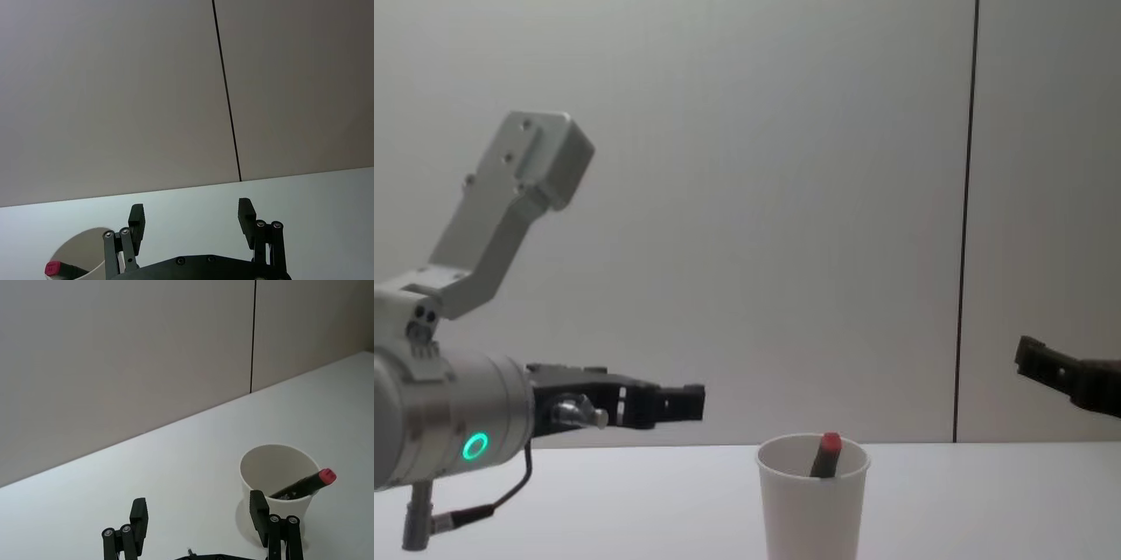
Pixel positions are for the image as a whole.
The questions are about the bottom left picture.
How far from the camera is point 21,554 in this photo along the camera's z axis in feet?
1.134

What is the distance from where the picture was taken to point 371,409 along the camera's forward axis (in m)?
0.544

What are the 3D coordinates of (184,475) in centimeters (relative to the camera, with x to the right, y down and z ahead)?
(-0.4, 9.4, 43.6)

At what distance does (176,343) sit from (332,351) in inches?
18.94

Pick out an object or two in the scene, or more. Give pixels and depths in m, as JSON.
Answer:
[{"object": "pen holder", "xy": [278, 477], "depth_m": 0.327}]

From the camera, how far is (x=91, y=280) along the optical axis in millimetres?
370

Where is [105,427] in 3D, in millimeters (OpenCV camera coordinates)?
(-159, 15, 497)

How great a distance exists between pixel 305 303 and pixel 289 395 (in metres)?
0.211

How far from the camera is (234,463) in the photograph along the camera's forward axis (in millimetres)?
451

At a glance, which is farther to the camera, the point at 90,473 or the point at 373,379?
the point at 373,379

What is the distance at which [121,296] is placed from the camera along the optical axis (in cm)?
39.9

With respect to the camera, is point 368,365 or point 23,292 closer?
point 23,292

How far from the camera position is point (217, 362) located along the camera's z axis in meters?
0.545

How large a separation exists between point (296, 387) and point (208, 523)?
1.432 ft

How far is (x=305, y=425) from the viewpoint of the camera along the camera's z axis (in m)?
0.519

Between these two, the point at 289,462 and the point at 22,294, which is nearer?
the point at 289,462

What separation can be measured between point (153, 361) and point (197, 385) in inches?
4.61

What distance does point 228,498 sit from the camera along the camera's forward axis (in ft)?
1.278
